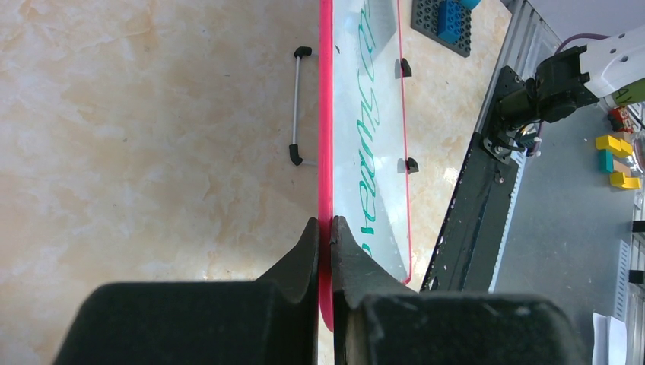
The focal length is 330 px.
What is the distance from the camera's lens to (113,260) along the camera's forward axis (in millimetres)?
297

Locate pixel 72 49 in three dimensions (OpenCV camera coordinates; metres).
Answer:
(-0.245, -0.127, 0.311)

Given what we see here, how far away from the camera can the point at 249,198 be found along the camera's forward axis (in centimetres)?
36.5

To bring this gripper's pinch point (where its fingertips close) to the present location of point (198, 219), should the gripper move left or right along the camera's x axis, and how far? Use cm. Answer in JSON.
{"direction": "left", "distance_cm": 13.3}

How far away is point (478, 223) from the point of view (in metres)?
0.52

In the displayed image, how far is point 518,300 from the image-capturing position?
0.03 metres

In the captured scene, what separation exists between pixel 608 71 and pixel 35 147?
0.66 meters

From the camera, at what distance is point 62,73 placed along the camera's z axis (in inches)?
11.97

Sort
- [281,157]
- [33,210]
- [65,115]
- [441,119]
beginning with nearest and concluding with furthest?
[33,210] → [65,115] → [281,157] → [441,119]

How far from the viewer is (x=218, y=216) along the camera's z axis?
347mm

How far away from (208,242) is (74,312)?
12.2 centimetres

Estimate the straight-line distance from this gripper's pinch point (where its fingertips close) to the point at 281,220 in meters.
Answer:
0.23

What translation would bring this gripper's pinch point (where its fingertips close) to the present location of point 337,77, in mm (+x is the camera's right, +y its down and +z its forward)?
(5, -75, 24)

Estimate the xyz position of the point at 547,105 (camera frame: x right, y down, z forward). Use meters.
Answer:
(0.336, -0.119, 0.499)

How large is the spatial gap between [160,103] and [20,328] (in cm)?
22.6

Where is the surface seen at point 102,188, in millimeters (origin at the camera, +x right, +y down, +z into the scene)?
(-210, 6, 303)

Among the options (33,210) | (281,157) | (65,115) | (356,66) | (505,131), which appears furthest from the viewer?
(505,131)

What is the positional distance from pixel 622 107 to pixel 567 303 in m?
0.55

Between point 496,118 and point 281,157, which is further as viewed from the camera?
point 496,118

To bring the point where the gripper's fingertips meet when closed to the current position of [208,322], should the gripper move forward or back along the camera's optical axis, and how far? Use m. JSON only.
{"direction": "back", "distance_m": 0.118}

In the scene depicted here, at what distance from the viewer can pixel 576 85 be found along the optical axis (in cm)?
45.5

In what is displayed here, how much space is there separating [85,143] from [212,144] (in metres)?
0.11

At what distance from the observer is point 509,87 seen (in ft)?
2.03

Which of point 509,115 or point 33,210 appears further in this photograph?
point 509,115

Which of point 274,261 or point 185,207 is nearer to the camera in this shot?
point 185,207

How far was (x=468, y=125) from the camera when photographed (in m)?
0.56

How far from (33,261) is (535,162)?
74.3cm
